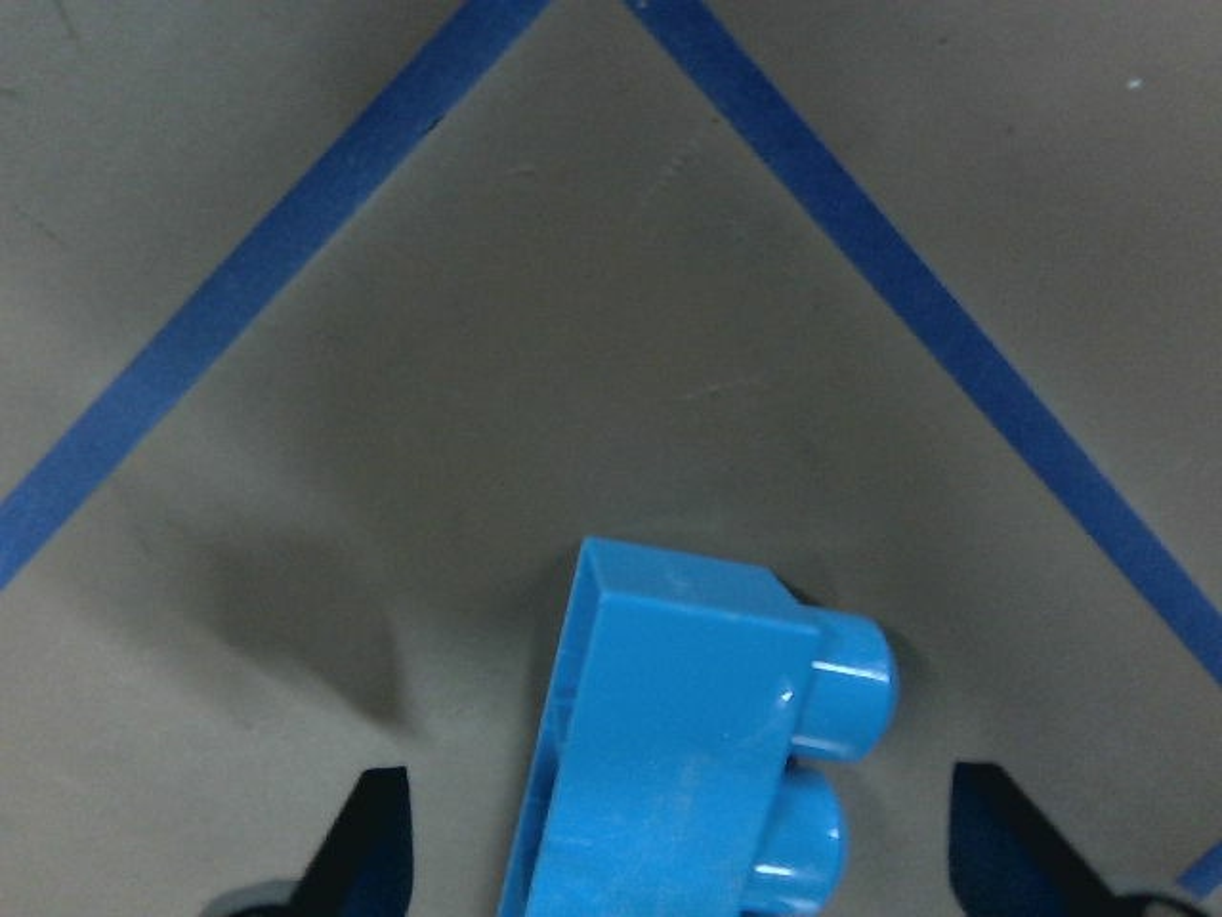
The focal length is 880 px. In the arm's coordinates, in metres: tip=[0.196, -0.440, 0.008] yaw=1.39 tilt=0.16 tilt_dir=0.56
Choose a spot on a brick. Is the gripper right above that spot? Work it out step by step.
Brick: at (688, 767)
Going straight down, the gripper lands at: (684, 778)
Offset right in the picture: about -0.002 m
Offset up in the picture: about 0.012 m
Picture right, in the arm's axes = (cos(yaw), sin(yaw)) = (cos(1.39), sin(1.39)) = (0.180, 0.984)
Picture up, in the arm's axes = (-sin(yaw), cos(yaw)) = (-0.984, 0.180)
Move = offset right * picture right + offset up * picture up = -0.002 * (0.180, 0.984) + 0.012 * (-0.984, 0.180) = (-0.012, 0.000) m
Goal = tip + move = (0.196, -0.440) + (-0.012, 0.000) = (0.184, -0.440) m
Length of the move = sqrt((-0.012)^2 + 0.000^2) = 0.012 m
Lined up (within 0.02 m)? 0.012 < 0.02, so yes
